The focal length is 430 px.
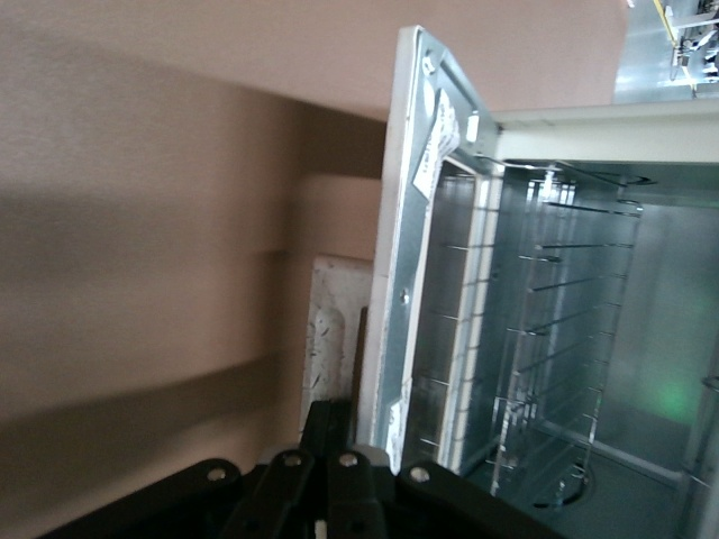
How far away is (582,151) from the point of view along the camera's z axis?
233 millimetres

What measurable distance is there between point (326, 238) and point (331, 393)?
3.94 inches

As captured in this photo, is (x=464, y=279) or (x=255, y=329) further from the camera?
(x=464, y=279)

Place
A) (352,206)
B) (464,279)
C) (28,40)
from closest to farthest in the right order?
(28,40), (352,206), (464,279)

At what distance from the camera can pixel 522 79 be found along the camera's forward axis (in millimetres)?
374

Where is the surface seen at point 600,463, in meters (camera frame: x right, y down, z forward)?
(0.242, 0.198, 0.439)

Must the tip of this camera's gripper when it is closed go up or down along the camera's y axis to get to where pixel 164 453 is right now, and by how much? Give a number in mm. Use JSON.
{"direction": "down", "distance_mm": 25}

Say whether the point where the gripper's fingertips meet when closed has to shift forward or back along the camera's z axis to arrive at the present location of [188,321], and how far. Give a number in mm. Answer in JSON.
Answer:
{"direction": "forward", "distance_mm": 27}

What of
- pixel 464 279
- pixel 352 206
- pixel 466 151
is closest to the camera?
pixel 466 151

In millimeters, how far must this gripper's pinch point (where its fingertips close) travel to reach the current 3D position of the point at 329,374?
16

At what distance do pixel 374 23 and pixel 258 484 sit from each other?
0.749 ft

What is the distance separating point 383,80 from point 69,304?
19.1 cm

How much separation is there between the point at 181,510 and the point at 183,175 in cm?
12.3

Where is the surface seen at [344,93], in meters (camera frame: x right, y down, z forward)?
(-0.011, -0.092, 0.225)

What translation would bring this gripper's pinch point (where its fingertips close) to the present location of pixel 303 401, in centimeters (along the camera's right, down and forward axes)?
(-1.2, -0.5, 0.4)

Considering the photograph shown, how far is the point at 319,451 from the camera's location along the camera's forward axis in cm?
11.6

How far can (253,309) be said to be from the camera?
20.6 centimetres

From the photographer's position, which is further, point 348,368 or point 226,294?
point 226,294

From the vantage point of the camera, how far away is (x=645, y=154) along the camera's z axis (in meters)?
0.212

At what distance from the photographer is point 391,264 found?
13.1cm

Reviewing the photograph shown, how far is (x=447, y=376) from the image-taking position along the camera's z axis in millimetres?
292

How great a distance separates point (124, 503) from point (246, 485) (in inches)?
1.01

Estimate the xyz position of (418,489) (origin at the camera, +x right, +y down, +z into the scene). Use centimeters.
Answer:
(1.2, 4.9, 9.7)

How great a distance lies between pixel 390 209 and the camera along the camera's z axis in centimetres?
13.1

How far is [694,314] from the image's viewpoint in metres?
0.410

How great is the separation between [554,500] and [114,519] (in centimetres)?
40.6
